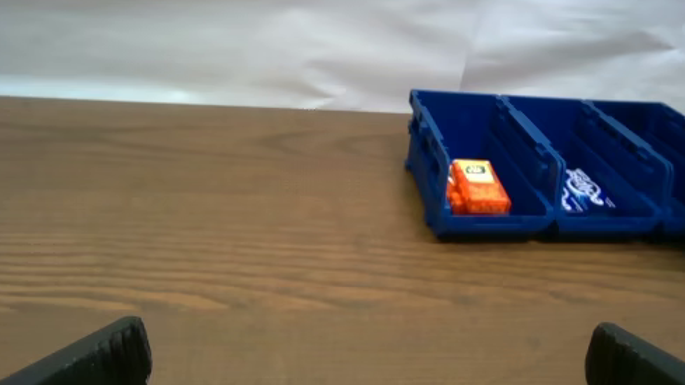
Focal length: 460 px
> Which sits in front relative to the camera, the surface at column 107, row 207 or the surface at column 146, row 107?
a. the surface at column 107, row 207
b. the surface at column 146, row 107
a. the surface at column 107, row 207
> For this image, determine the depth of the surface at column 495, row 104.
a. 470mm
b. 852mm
a. 470mm
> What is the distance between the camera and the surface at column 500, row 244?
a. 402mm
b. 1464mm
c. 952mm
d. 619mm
a. 402mm
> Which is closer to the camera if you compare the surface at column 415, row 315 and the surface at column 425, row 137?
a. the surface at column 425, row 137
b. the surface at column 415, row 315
b. the surface at column 415, row 315
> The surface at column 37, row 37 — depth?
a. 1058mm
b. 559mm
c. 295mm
b. 559mm
